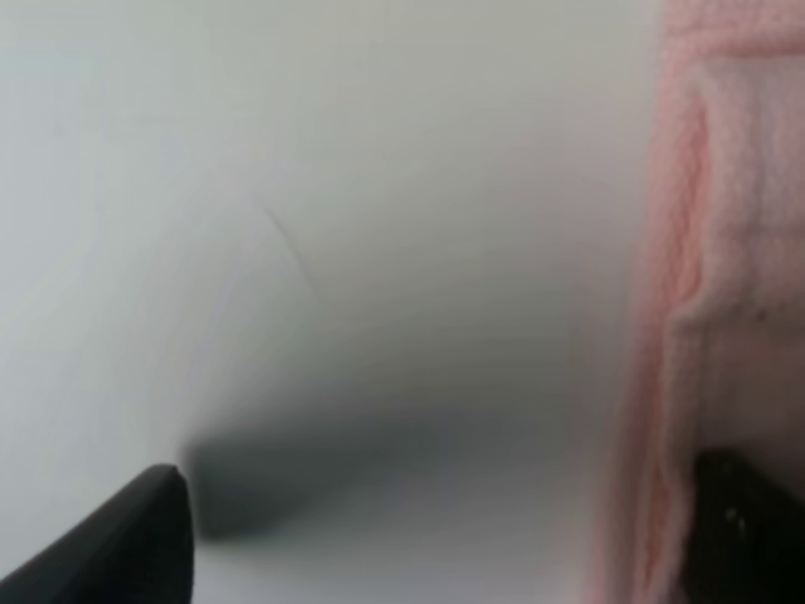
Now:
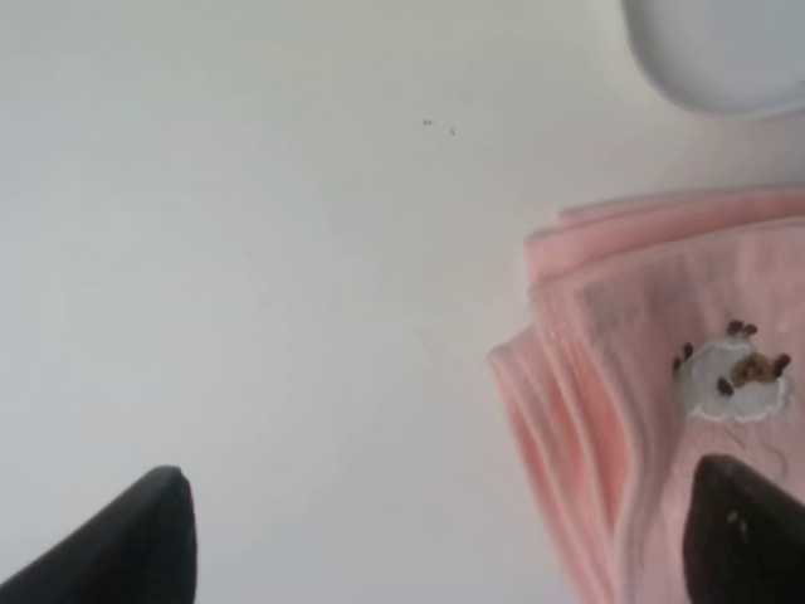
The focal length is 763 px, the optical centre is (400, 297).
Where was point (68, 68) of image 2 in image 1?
out of view
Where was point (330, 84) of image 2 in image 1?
out of view
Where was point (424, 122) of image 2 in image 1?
out of view
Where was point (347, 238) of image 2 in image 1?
out of view
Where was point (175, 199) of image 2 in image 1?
out of view
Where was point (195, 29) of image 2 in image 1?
out of view
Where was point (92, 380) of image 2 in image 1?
out of view
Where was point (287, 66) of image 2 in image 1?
out of view
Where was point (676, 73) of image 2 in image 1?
out of view
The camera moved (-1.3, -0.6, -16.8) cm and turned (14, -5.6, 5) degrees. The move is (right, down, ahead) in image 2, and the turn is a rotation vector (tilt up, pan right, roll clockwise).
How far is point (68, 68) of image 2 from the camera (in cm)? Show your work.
Match in image 1: out of view, so can't triangulate
Depth ≈ 25.5 cm
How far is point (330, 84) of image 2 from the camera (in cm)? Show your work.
Match in image 1: out of view, so can't triangulate
Depth ≈ 24.8 cm
